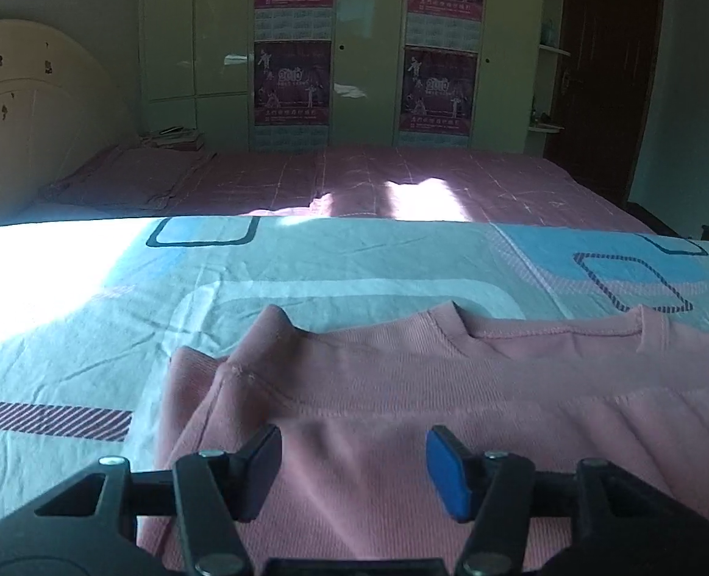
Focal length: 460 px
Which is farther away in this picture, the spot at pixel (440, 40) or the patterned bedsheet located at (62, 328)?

the spot at pixel (440, 40)

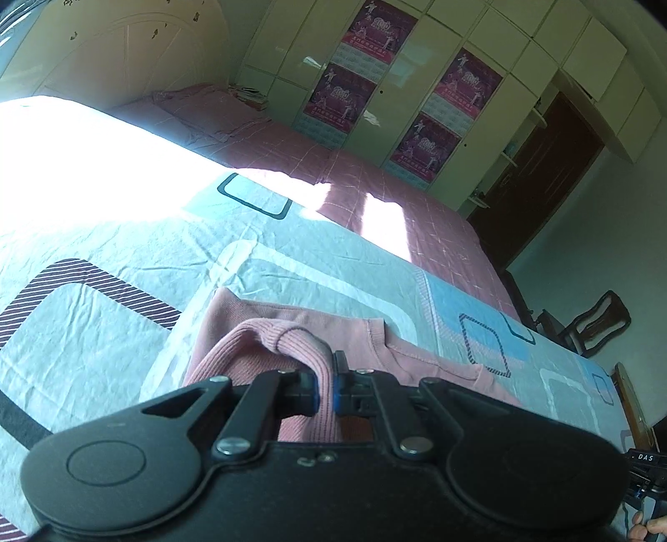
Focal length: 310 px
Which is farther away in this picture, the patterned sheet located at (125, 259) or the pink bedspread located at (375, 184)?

the pink bedspread

